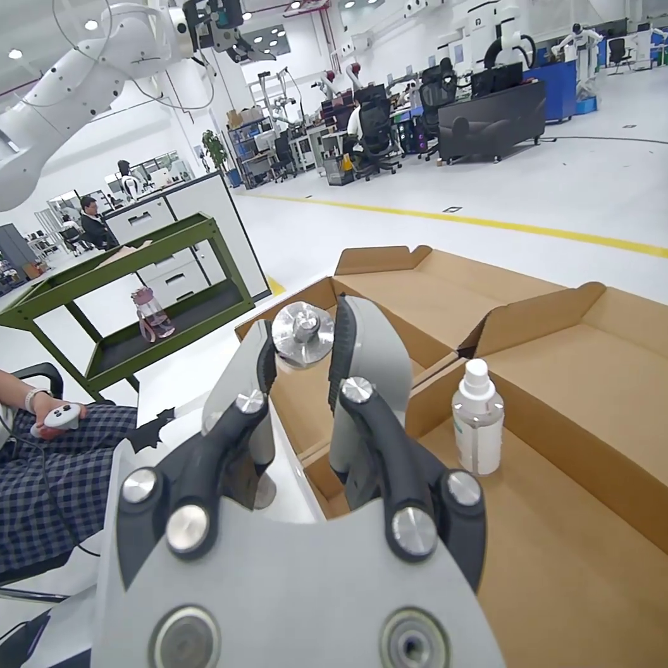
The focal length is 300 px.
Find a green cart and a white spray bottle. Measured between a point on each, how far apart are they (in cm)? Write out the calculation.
Green cart: at (123, 267), depth ≈ 92.8 cm
White spray bottle: at (477, 424), depth ≈ 24.2 cm
Gap across the image ≈ 75.8 cm
Depth gap = 92.8 − 24.2 = 68.6 cm
Distance = √(gap across the image² + depth gap²) = √(75.8² + 68.6²) = 102.2 cm
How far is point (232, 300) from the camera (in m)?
1.292
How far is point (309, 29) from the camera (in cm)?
599.7
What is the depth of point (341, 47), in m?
6.118
